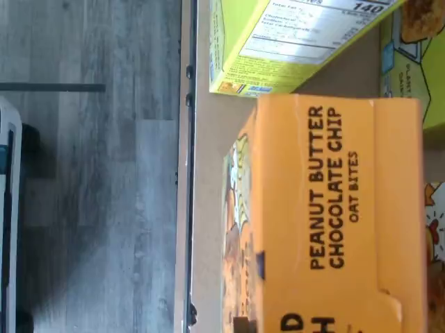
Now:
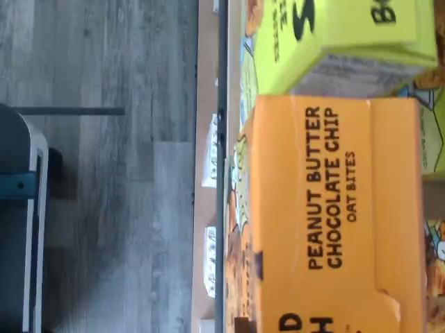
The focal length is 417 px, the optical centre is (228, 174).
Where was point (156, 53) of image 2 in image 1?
[138, 27]
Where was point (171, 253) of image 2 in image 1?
[154, 234]
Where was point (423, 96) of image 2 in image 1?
[410, 49]
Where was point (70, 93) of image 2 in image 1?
[48, 68]
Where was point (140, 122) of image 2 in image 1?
[122, 99]
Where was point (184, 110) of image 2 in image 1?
[168, 87]
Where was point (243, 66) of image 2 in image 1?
[214, 14]
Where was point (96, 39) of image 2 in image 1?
[76, 11]
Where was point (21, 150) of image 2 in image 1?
out of view
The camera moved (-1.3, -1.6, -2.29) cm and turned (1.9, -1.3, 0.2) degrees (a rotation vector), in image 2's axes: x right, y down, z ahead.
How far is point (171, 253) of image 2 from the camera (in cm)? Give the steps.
In image 1: (154, 234)
Lens distortion: small
Corrected for the turn = (154, 234) rotated by (-1.9, 1.3, -0.2) degrees = (164, 248)
Parallax in x = 164 - 171 = -7 px, too small to triangulate
Depth ≈ 98.6 cm
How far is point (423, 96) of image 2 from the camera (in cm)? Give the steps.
In image 1: (410, 49)
Lens distortion: small
Corrected for the turn = (410, 49) rotated by (-1.9, 1.3, -0.2) degrees = (419, 62)
Parallax in y = 62 - 96 = -34 px
Pixels from centre = 62 - 174 = -112 px
Depth = (focal length × move down - pixels from centre × move ahead) / parallax = (417 × (-1.6) - (-112) × (-2.29)) / (-34) = (-667.2 - 256.48) / (-34) = -923.68 / (-34) = 27.2 cm
